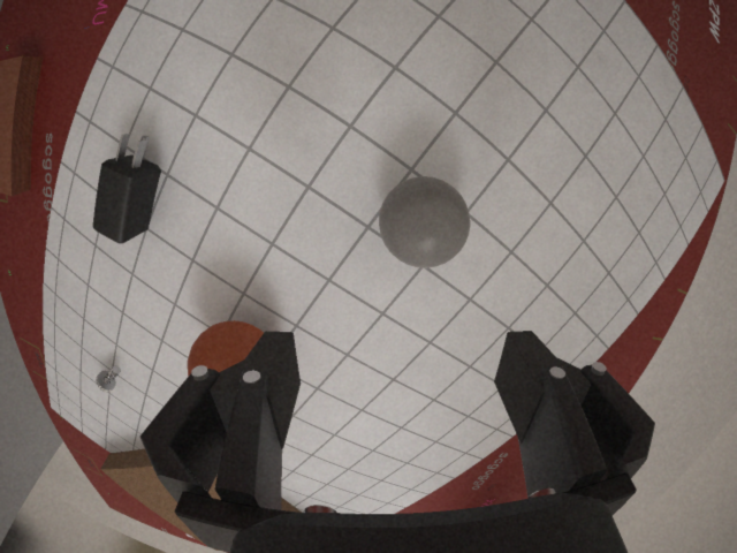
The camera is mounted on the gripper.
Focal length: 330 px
- Compute the depth of the ball at [424, 221] in camera coordinates. Report lengths in millimetres. Number only.
= 129
- How do the spot at pixel [317, 24] and the bolt at [106, 379] compare, which is closer to the camera?
= spot at pixel [317, 24]
- what depth is the plug at [126, 192] at
Report lengths in millimetres. Number only.
= 130
- Can you measure the bolt at [106, 379] to the plug at [126, 192], in millimetres? Number only.
= 180
- Of the spot at pixel [39, 418] and the spot at pixel [501, 461], which lies nearer to the camera?
= spot at pixel [501, 461]
